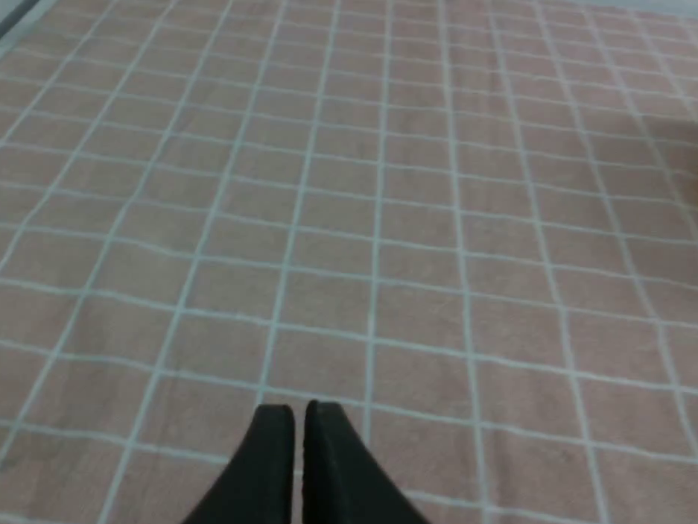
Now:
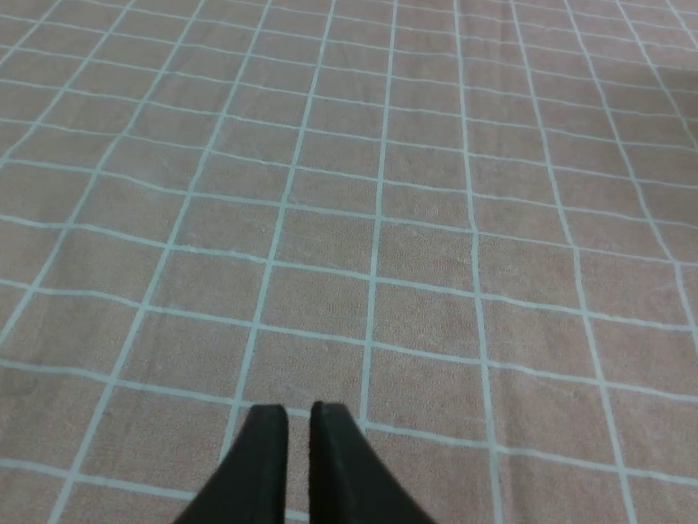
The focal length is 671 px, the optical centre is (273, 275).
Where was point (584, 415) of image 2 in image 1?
[569, 473]
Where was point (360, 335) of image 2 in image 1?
[360, 397]
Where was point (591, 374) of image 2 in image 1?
[578, 434]
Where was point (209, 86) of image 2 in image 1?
[214, 146]
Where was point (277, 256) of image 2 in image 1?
[280, 319]
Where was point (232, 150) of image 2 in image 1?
[237, 211]
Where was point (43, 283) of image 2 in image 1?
[64, 348]
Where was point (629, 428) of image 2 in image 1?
[611, 485]
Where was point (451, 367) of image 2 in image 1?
[445, 427]
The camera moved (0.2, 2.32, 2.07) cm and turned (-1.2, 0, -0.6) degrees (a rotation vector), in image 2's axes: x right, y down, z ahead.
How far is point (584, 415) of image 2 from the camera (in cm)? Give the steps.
Match in image 1: (569, 473)
Lens distortion: small
With the camera's turn undone = (569, 473) rotated by (1.2, 0, 0.6) degrees = (565, 461)
Parallax in y = 461 - 415 = 46 px
Pixels from centre = 461 - 275 = 186 px
Depth = (focal length · move down - pixels from centre · move ahead) / parallax = (671 · 2.32 - 186 · 2.07) / 46 = (1556.72 - 385.02) / 46 = 1171.7 / 46 = 25.5 cm
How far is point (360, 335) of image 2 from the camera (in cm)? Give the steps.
Match in image 1: (360, 397)
Lens distortion: small
With the camera's turn undone = (360, 397) rotated by (1.2, 0, 0.6) degrees = (358, 383)
Parallax in y = 383 - 335 = 48 px
Pixels from centre = 383 - 275 = 108 px
Depth = (focal length · move down - pixels from centre · move ahead) / parallax = (671 · 2.32 - 108 · 2.07) / 48 = (1556.72 - 223.56) / 48 = 1333.16 / 48 = 27.8 cm
